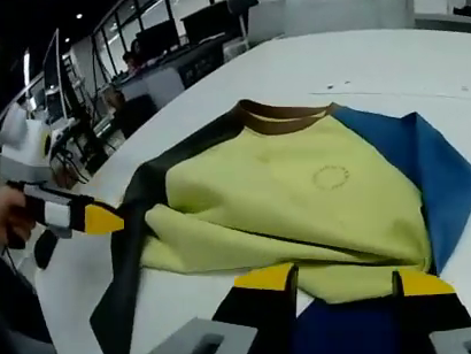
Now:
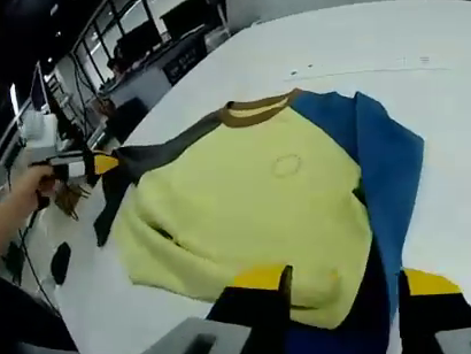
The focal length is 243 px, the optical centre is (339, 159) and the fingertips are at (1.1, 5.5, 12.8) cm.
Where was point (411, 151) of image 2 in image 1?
[468, 174]
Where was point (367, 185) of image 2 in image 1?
[429, 205]
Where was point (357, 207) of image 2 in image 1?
[418, 226]
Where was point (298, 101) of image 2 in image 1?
[338, 114]
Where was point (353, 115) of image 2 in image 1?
[408, 134]
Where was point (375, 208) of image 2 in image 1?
[434, 227]
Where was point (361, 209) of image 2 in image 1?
[422, 228]
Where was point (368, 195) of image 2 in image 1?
[430, 216]
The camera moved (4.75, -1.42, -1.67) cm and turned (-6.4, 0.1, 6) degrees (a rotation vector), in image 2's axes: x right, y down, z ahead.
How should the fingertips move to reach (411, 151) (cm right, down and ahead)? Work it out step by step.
In image 1: (468, 174)
Lens distortion: too large to triangulate
Estimated depth ≈ 21.5 cm
Right of the camera ≈ 6.6 cm
Down from the camera ≈ -0.7 cm
Offset = (right, down, depth) - fingertips = (6.6, -0.7, 21.5) - (1.1, 5.5, 12.8) = (5.5, -6.2, 8.7) cm
Would closing now pinch that exact spot? no
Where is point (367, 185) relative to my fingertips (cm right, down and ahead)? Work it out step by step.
In image 1: (429, 205)
Lens distortion: too large to triangulate
Estimated depth ≈ 17.8 cm
Right of the camera = (x - centre x) · depth / focal length = (367 - 339) · 17.8 / 243 = 2.1 cm
Down from the camera = (y - centre y) · depth / focal length = (185 - 159) · 17.8 / 243 = 1.9 cm
Offset = (right, down, depth) - fingertips = (2.1, 1.9, 17.8) - (1.1, 5.5, 12.8) = (1.0, -3.6, 5.0) cm
Would closing now pinch that exact spot? no
